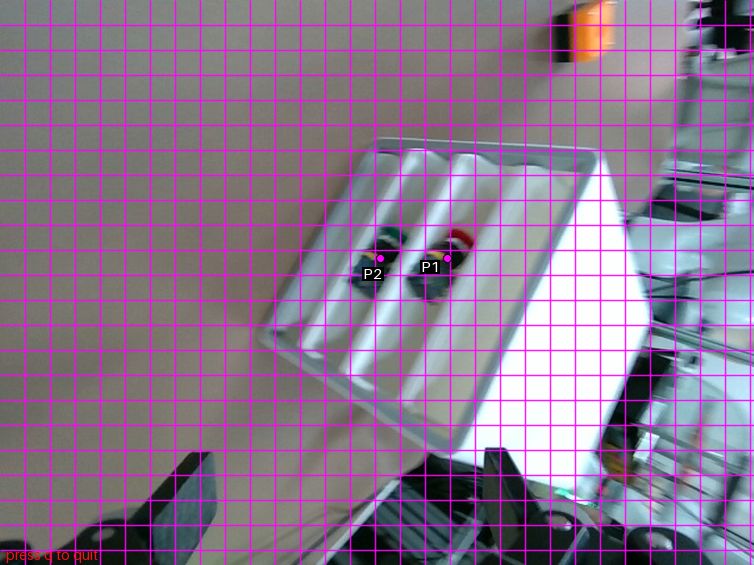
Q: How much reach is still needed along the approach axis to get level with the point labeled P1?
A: 293 mm
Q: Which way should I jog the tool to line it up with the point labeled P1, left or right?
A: Right
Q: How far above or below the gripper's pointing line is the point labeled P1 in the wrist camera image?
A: 66 mm up
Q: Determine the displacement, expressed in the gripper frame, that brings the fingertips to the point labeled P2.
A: 9 mm right, then 65 mm up, then 324 mm forward
